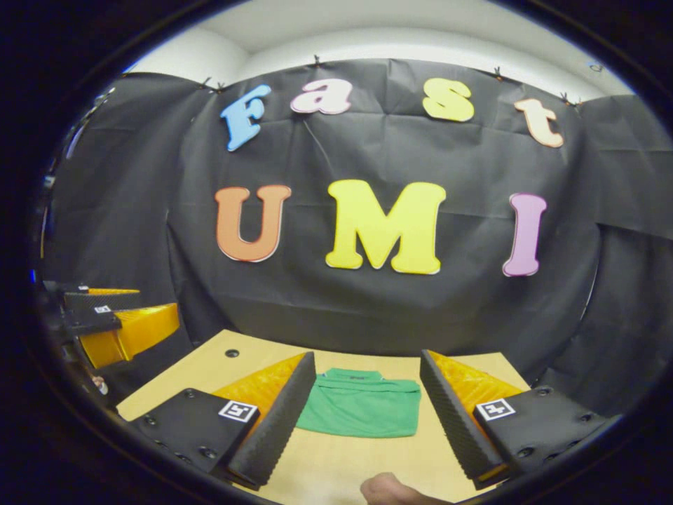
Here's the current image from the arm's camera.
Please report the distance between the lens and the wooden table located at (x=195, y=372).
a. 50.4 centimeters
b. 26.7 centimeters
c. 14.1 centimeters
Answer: a. 50.4 centimeters
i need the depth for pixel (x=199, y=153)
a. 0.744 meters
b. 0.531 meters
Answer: a. 0.744 meters
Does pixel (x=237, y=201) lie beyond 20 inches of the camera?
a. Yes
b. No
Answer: a. Yes
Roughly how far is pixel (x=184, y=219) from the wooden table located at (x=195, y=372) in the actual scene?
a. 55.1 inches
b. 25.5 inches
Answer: b. 25.5 inches
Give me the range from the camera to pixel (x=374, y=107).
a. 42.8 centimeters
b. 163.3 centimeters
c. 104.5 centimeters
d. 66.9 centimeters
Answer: d. 66.9 centimeters
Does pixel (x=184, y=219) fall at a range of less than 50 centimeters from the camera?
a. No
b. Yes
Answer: a. No
